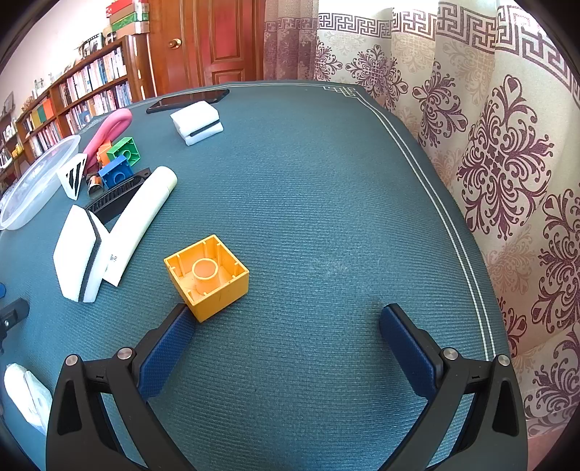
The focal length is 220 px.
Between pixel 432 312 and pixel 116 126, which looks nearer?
pixel 432 312

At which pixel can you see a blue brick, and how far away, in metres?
(116, 175), 0.158 metres

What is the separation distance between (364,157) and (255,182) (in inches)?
4.46

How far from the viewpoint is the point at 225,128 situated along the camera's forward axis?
241mm

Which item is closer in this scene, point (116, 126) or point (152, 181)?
point (152, 181)

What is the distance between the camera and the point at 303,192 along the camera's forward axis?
16.5 cm

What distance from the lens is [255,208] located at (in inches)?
6.12

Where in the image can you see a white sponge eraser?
(78, 253)

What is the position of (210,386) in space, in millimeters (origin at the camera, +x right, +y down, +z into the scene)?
(-37, 70, 87)

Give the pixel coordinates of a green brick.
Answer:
(127, 151)

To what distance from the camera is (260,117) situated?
261 millimetres

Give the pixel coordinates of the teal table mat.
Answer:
(326,217)

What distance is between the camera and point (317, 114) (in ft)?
0.883

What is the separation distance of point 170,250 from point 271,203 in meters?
0.078

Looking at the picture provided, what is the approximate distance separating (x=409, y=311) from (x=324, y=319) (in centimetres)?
5.1

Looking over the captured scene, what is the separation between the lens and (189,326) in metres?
0.098

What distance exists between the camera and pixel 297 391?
87mm

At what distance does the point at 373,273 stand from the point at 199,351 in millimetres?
106

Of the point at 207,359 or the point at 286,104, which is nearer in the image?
the point at 207,359

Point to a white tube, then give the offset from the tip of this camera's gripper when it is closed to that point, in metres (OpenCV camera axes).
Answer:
(140, 220), offset (-0.105, -0.052, 0.004)

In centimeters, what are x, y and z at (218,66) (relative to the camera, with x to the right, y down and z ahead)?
(-39.0, -100.6, 93.0)

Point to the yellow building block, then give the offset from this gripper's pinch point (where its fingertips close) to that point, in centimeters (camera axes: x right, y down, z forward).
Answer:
(207, 277), offset (-3.7, -2.0, -3.3)

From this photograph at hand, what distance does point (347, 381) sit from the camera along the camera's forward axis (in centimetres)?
8.9
